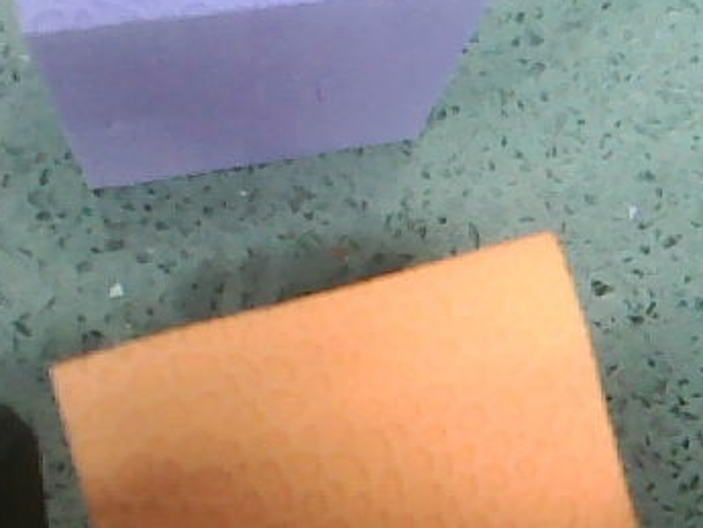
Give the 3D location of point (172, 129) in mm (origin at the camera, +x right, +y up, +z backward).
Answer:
(-27, 20, -152)

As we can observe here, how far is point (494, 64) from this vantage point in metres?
0.189

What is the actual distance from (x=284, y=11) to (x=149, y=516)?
0.061 metres

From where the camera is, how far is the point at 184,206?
0.175m

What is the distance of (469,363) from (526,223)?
74 mm

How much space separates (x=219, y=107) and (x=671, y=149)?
0.092m

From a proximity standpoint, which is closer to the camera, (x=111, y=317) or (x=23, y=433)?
(x=23, y=433)

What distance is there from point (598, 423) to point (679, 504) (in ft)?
0.234

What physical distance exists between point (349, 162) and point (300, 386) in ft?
0.251

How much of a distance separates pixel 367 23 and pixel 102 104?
0.125ft

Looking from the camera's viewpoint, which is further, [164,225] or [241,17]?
[164,225]

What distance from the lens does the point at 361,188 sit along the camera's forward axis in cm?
18.0

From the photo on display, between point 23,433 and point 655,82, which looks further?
point 655,82

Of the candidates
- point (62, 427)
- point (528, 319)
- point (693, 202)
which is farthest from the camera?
point (693, 202)

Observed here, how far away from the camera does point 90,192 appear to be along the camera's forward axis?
0.174 meters

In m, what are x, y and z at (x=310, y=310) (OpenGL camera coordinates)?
(-0.005, -0.005, -0.115)

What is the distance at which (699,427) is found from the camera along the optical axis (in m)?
0.177

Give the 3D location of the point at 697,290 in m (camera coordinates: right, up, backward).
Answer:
(0.064, -0.005, -0.183)

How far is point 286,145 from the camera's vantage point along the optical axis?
171mm

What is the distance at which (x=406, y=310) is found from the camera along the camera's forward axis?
0.115 meters

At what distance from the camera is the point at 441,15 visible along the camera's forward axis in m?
0.133

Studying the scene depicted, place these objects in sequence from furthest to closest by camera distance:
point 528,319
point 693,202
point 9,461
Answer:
point 693,202 → point 528,319 → point 9,461

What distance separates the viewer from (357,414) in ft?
0.364
